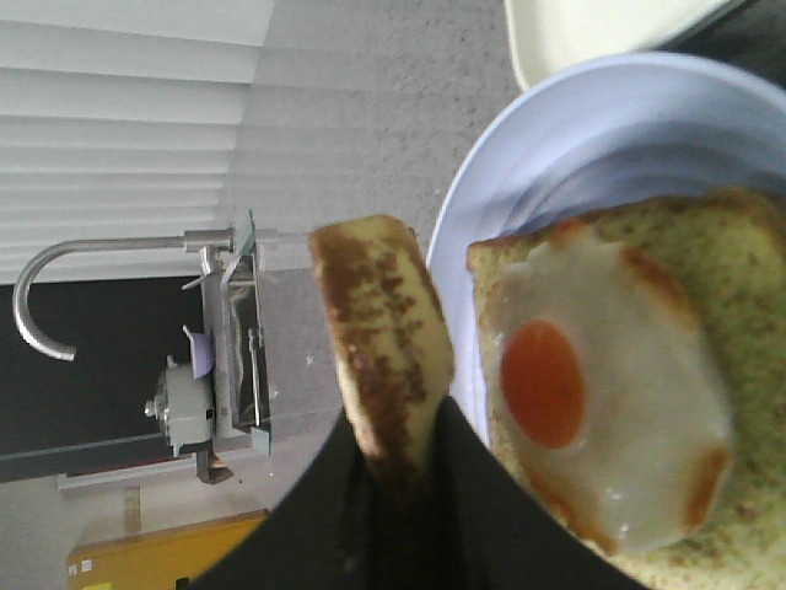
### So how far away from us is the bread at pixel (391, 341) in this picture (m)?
Approx. 0.096 metres

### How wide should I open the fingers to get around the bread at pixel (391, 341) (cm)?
Approx. 2.0 centimetres

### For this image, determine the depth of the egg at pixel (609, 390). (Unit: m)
Approx. 0.156 metres

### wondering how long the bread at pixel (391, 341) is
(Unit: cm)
Approx. 4.7 centimetres

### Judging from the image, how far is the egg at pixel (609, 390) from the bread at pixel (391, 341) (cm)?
Approx. 8.4 centimetres

